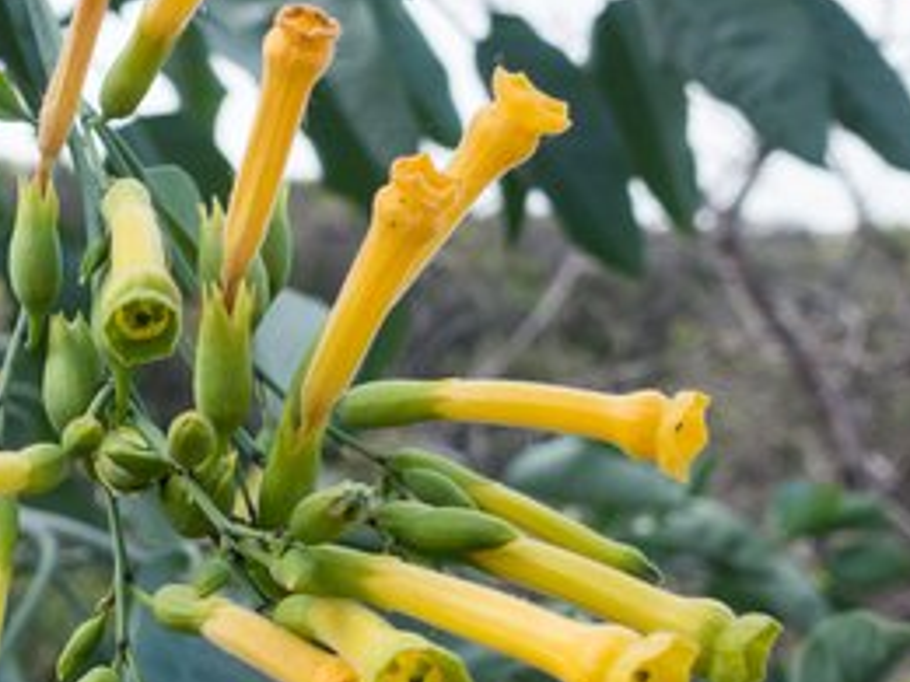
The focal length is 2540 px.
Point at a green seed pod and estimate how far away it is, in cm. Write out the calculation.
Position in the image: (36, 253)
Edges: (33, 341), (43, 173)
Size in the image = √((43 - 33)² + (341 - 173)²) = 168 px
True size ≈ 1.6 cm
Depth = focal length · true size / size in the image = 2540 · 1.6 / 168 = 24.2 cm
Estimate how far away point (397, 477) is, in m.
0.238
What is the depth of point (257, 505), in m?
0.231
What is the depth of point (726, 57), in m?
0.371
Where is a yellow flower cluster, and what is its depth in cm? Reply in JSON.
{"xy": [239, 477], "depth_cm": 24.0}
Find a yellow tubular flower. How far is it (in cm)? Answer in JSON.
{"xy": [519, 634], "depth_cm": 21.2}
